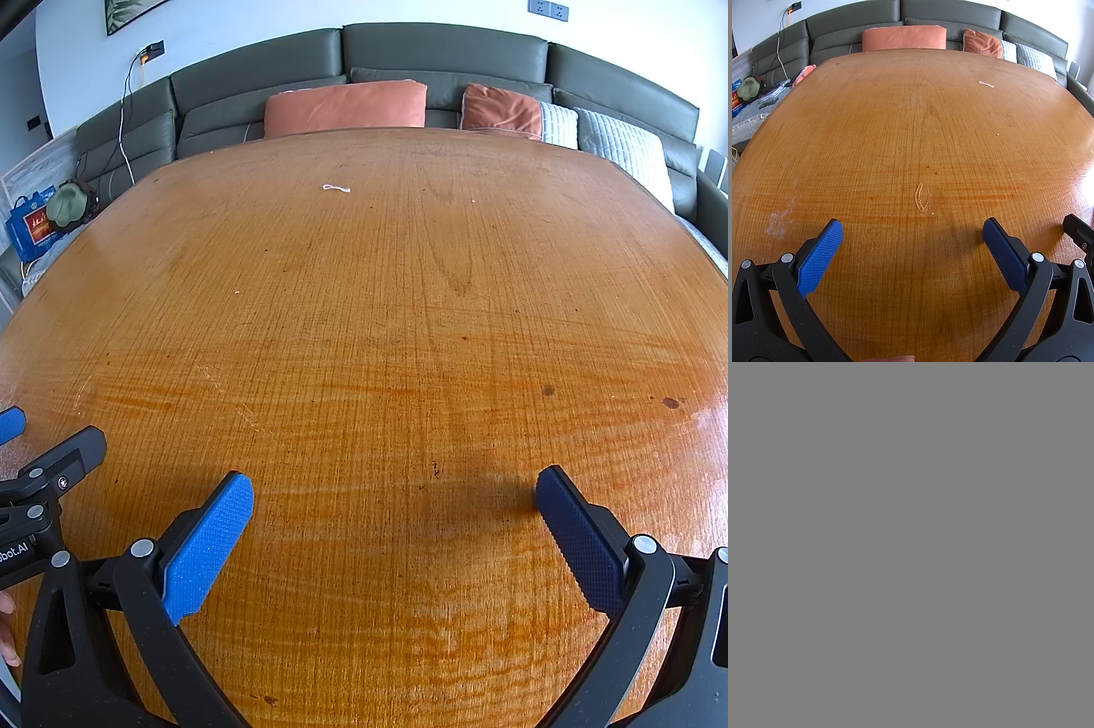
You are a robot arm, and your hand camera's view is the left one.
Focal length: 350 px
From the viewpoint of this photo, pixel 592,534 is 6.2 cm away.
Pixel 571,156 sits 34.0 cm from the camera.
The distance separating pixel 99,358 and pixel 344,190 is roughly 21.5 cm.
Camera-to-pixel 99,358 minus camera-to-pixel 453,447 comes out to 4.6 cm.
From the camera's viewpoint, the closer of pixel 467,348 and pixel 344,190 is pixel 467,348.
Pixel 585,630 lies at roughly 6.7 cm from the camera.
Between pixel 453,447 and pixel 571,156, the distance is 45.5 cm.
